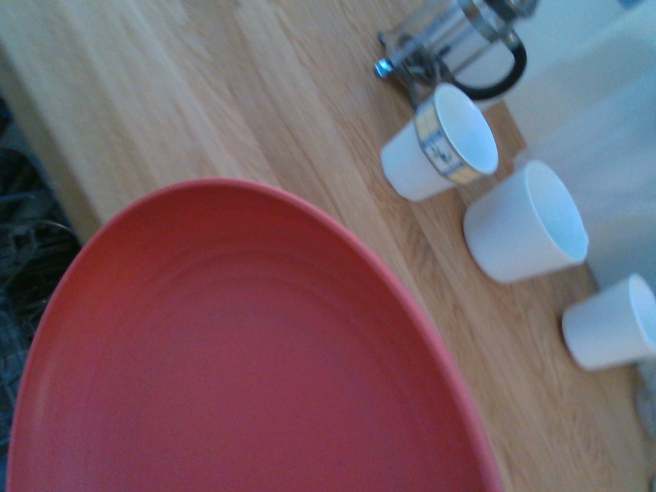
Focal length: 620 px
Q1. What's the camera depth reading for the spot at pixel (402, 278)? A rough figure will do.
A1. Approximately 20 inches

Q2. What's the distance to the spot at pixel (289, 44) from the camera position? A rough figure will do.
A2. Approximately 21 inches

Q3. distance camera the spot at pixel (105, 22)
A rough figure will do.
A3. Approximately 16 inches

